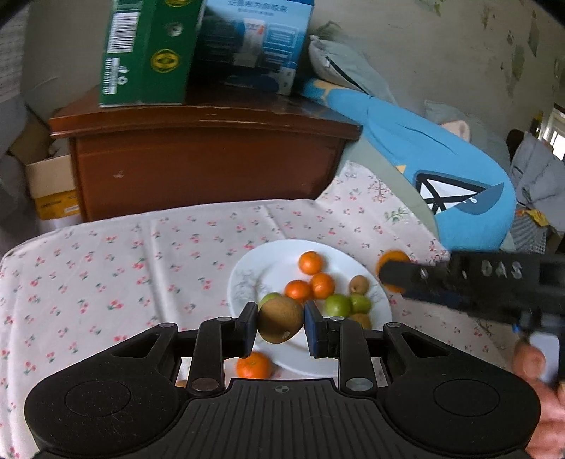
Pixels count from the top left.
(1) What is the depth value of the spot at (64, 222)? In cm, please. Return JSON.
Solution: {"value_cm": 40.0}
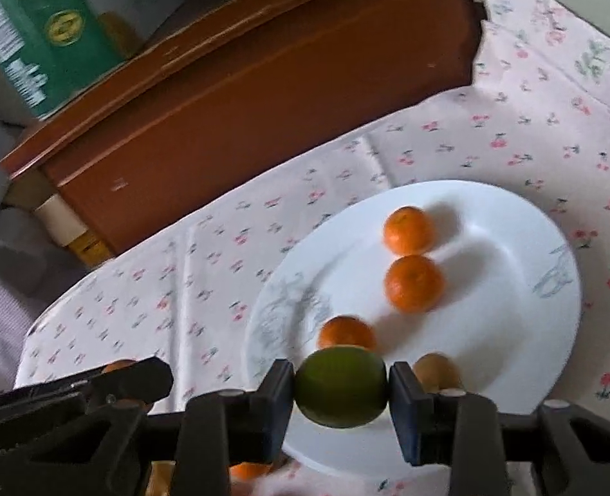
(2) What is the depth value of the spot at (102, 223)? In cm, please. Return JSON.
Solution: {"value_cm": 47.4}
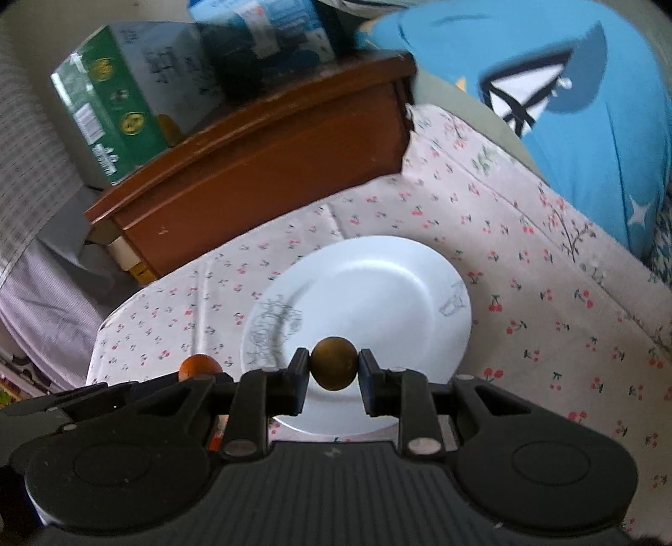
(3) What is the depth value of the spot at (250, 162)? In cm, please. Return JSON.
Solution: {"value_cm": 36.6}
